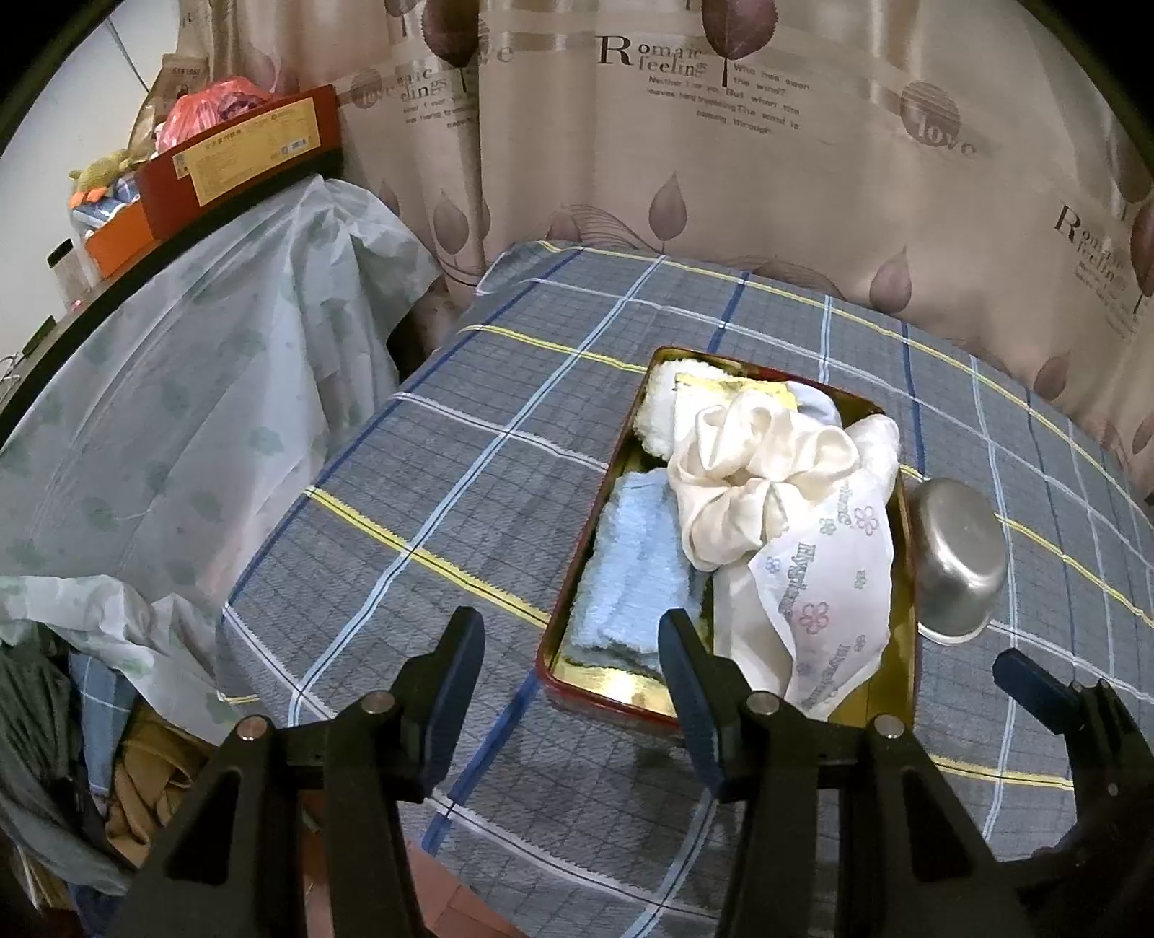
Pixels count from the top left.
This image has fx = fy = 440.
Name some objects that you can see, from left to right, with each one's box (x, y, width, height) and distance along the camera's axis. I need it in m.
1. light blue towel: [563, 467, 142, 209]; 0.202 m
2. white fluffy cloth: [634, 359, 97, 102]; 0.259 m
3. white fluffy cloth: [668, 390, 191, 181]; 0.175 m
4. white printed hygiene packet: [749, 470, 145, 249]; 0.153 m

